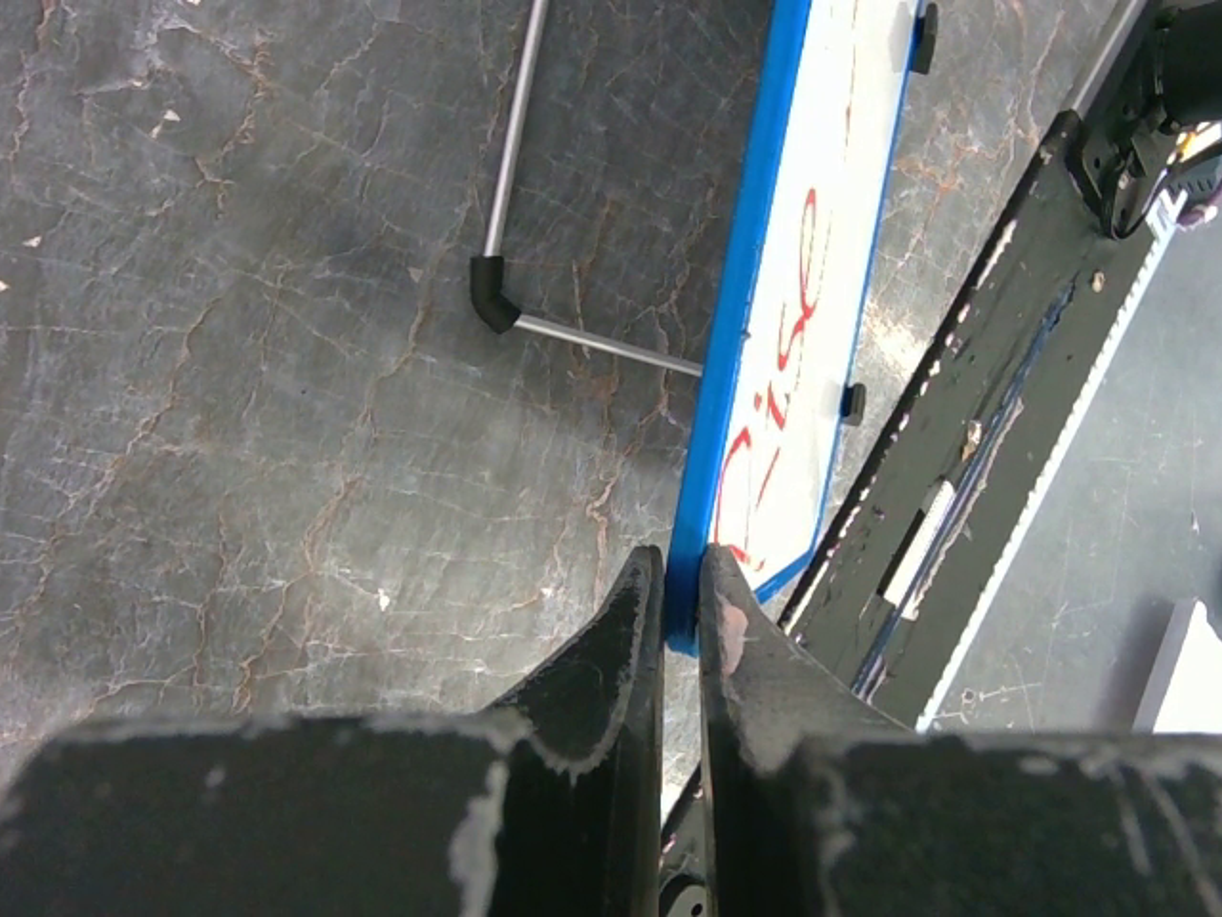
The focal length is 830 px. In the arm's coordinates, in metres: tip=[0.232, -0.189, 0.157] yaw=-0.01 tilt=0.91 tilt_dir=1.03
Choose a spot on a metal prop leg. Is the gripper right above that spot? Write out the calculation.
Metal prop leg: at (497, 310)
Where the gripper would land: (443, 469)
Gap right in the image ~ 0.019 m
Gap up in the image ~ 0.052 m
Image right, in the arm's axes = (cos(yaw), sin(yaw)) = (cos(-0.01), sin(-0.01)) = (1.000, -0.010)
Image up, in the arm's axes = (-sin(yaw), cos(yaw)) = (0.010, 1.000)
Move = gap right * image right + gap up * image up = 0.019 * (1.000, -0.010) + 0.052 * (0.010, 1.000) = (0.020, 0.052) m
New position = tip + move = (0.232, -0.189) + (0.020, 0.052) = (0.252, -0.137) m
Length of the move = sqrt(0.020**2 + 0.052**2) = 0.056 m
Lined up (within 0.02 m)? 0.056 >= 0.02, so no
